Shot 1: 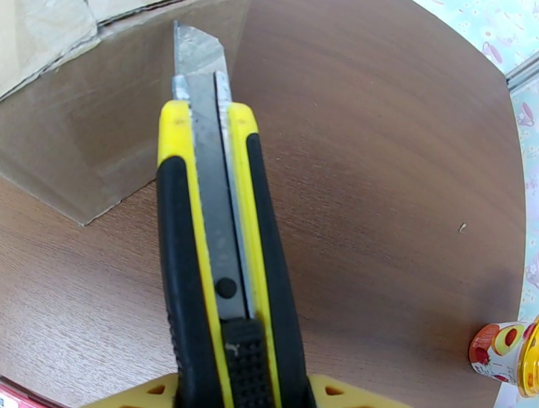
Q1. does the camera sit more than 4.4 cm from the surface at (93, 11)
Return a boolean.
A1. true

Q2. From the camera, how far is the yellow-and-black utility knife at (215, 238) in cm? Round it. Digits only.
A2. 8

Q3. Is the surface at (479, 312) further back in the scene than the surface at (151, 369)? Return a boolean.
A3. true

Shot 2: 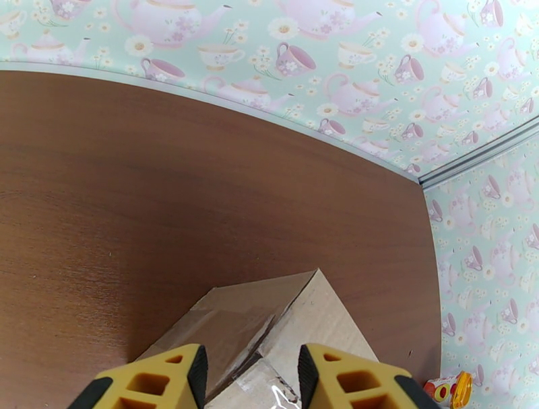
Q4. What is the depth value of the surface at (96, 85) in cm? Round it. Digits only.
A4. 29

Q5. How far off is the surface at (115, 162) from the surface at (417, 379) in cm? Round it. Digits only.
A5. 67

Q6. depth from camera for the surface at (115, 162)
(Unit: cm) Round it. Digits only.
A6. 28

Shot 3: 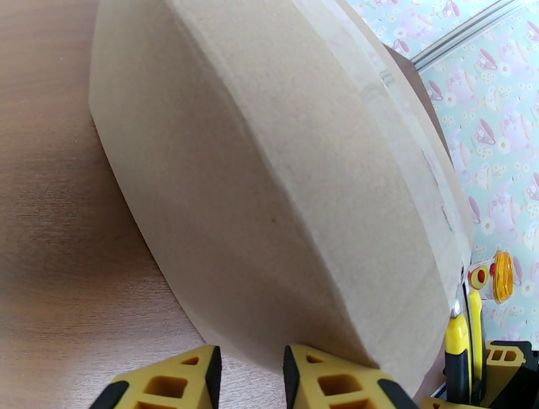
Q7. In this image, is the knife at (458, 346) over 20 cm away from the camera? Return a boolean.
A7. false

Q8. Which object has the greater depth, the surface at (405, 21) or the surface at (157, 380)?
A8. surface at (405, 21)

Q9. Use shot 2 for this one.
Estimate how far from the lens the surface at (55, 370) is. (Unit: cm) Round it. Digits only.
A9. 18

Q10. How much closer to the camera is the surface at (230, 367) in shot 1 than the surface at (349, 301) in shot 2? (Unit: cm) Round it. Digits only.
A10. 33

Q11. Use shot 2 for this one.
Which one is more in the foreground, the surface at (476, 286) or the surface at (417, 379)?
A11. surface at (417, 379)

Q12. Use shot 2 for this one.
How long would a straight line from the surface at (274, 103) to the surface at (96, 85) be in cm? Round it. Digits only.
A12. 28

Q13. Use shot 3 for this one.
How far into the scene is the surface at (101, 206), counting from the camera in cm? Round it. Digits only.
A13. 20

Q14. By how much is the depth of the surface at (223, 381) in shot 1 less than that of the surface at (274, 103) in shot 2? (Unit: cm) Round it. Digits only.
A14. 38

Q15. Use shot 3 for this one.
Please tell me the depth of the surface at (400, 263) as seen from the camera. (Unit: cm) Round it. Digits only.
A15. 8

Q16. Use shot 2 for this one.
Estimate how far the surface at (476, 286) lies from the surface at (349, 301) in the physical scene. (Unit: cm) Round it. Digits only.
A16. 46

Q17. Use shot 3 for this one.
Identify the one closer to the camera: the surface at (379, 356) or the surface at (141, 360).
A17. surface at (379, 356)

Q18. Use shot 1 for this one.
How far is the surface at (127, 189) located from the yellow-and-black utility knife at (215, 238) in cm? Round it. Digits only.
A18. 16

